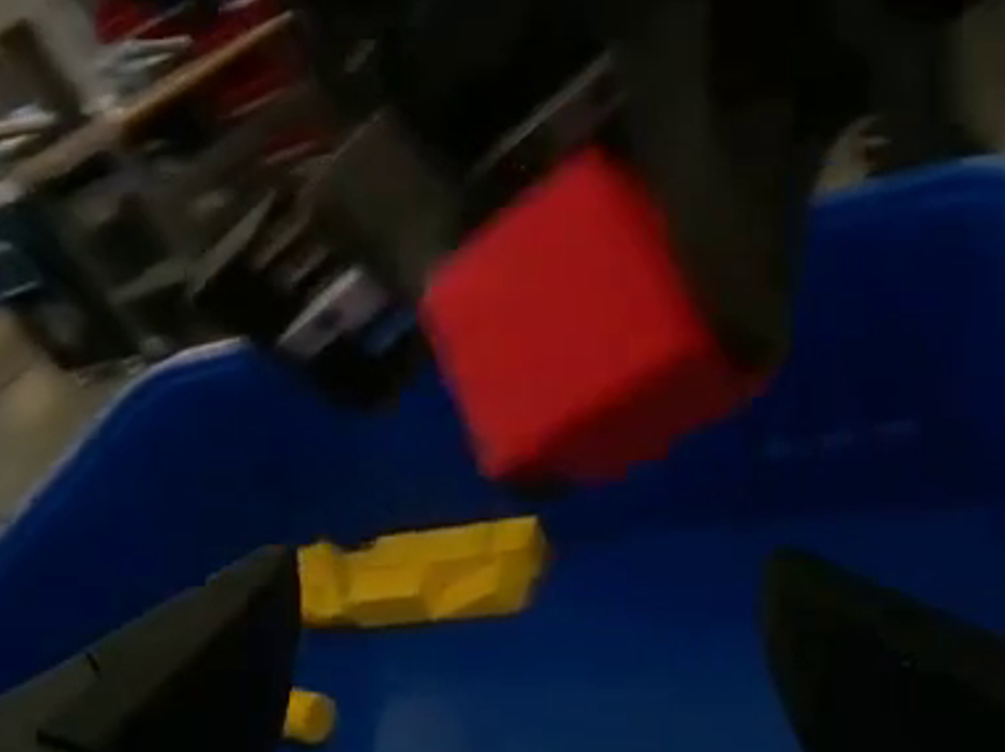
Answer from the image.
**Question:** How much is the width of the flat-faced red plastic block seen at column 590, row 372?
**Answer:** About 34 mm

**Question:** For my depth test, please say which of the yellow brick seen at column 309, row 719 and the flat-faced red plastic block seen at column 590, row 372 is the farther object.
**Answer:** The yellow brick

